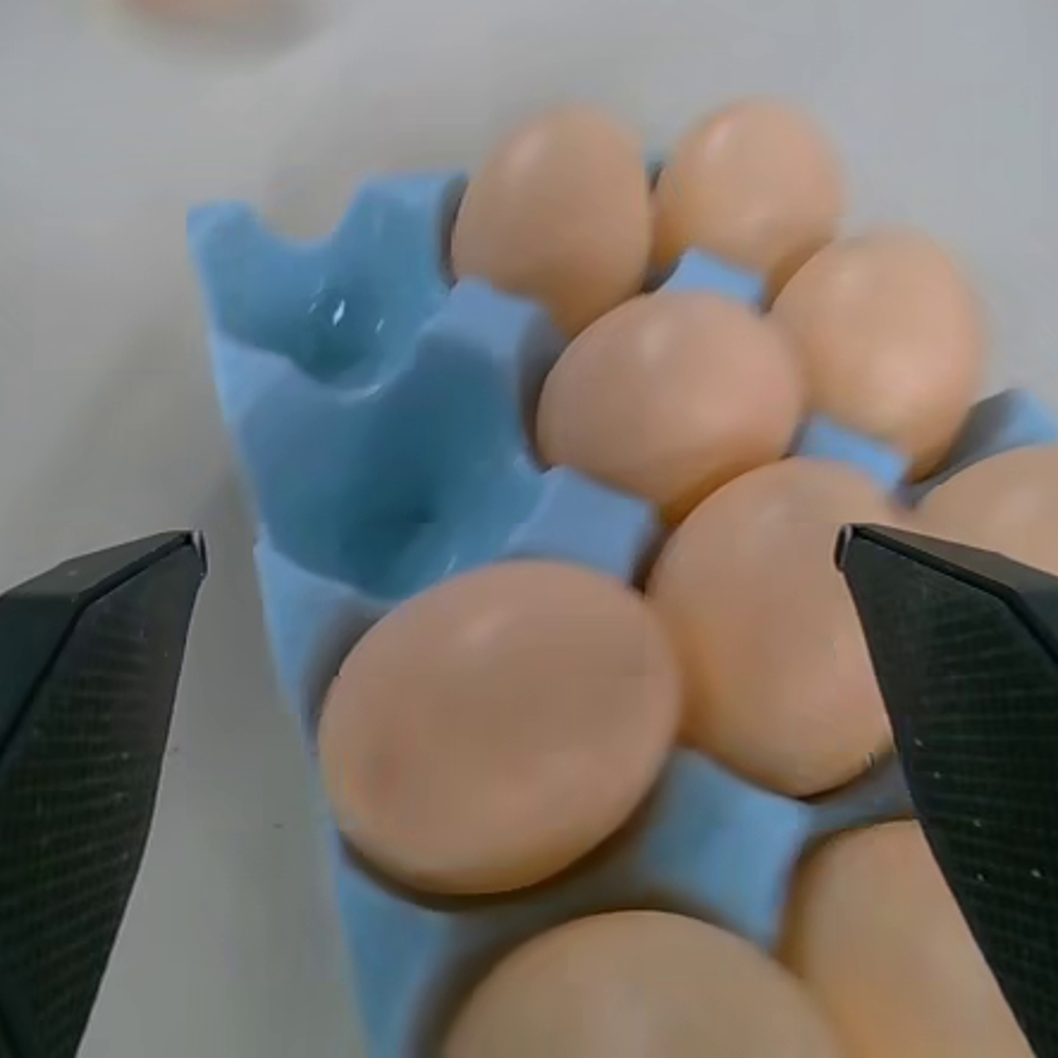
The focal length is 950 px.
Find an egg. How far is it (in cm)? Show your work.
Position in the image: (552, 223)
Opposite edges: (480, 167), (645, 257)
Apparent size = sqrt((645 - 480)^2 + (257 - 167)^2) = 188 px
Physical size ≈ 3.7 cm
Depth = focal length * physical size / apparent size = 950 * 3.7 / 188 = 18.7 cm
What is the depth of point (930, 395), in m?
0.169
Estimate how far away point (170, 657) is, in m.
0.092
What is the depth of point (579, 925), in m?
0.106
